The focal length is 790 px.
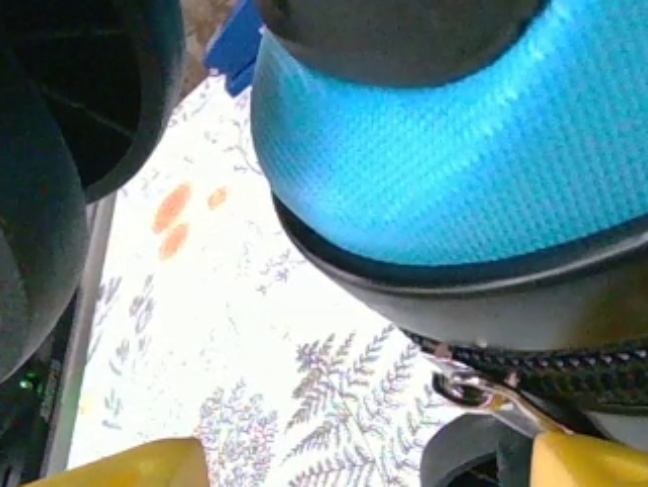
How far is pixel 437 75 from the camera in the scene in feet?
0.198

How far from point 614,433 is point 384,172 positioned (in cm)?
4.1

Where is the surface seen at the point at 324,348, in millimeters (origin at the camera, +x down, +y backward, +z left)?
(41, -321, 0)

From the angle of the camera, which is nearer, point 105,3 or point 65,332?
point 105,3

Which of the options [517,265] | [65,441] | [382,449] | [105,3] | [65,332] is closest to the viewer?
[517,265]

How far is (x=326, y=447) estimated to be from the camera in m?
0.289

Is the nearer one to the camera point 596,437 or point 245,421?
point 596,437

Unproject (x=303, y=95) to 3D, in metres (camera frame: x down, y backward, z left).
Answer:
(-0.014, -0.077, 0.002)

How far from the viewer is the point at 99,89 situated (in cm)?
9.9

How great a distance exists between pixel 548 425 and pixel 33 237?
0.193 feet

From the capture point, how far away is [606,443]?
3.36 inches

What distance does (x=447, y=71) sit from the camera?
5.9cm

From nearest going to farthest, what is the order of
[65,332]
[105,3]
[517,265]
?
[517,265] < [105,3] < [65,332]

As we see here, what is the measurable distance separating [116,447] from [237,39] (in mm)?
272

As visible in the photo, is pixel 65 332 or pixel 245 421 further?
pixel 65 332

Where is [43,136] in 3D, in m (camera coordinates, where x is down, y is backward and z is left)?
(-0.010, -0.073, 0.026)

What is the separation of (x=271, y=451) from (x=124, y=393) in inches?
5.46

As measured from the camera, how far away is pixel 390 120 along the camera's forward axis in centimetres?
6.7

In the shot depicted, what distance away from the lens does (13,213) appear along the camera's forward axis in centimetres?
7.0

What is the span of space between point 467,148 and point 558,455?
4.0 centimetres

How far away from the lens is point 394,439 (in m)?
0.268

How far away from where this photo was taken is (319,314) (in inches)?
13.27

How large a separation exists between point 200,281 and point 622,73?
389mm
